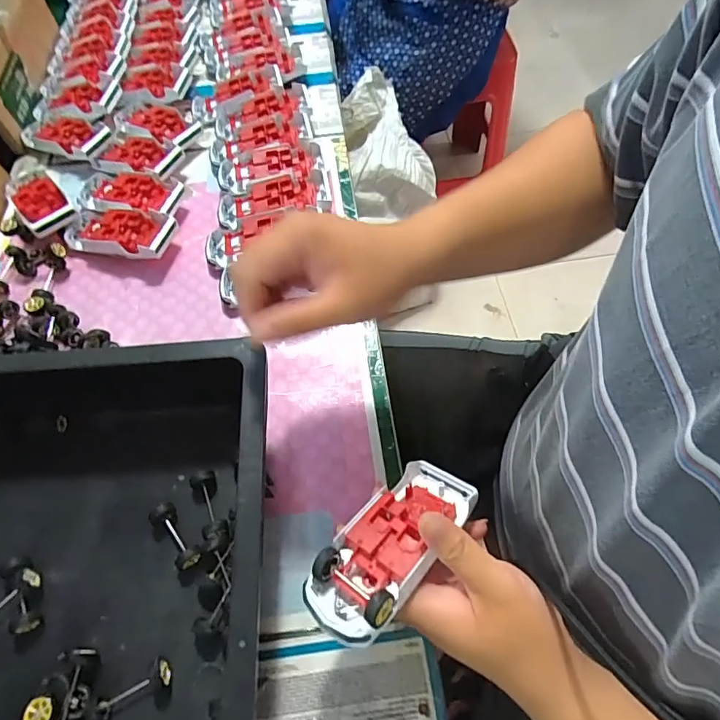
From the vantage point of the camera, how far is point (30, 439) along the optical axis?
402 mm

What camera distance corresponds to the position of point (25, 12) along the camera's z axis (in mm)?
588

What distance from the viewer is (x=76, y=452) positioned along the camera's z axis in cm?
39.5

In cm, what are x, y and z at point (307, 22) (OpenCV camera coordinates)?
(-8.6, -54.8, 70.5)

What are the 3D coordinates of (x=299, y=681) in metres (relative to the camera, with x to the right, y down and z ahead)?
(-0.043, 0.227, 0.329)

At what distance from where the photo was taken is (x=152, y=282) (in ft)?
1.595

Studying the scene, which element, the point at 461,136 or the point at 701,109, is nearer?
the point at 701,109

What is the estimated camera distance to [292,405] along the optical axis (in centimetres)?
42.2

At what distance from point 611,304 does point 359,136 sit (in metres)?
0.886

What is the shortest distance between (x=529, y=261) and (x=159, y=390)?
354 millimetres

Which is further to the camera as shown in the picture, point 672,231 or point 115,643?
point 115,643

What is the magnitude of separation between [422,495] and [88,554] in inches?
10.60

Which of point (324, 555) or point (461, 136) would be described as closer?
point (324, 555)

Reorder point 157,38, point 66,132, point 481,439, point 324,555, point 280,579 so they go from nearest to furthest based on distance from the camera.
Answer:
point 324,555, point 280,579, point 481,439, point 66,132, point 157,38

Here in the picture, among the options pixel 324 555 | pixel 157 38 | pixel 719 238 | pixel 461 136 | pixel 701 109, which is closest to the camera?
pixel 719 238

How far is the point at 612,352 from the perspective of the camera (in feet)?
0.863

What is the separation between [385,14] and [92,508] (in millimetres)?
1120

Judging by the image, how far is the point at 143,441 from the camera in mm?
400

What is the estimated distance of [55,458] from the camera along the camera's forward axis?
394 mm

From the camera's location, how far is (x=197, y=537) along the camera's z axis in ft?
1.202

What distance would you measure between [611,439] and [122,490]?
37.3 centimetres

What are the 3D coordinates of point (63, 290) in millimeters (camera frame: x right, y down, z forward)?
(-321, -76, 481)

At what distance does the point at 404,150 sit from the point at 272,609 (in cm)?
90.5
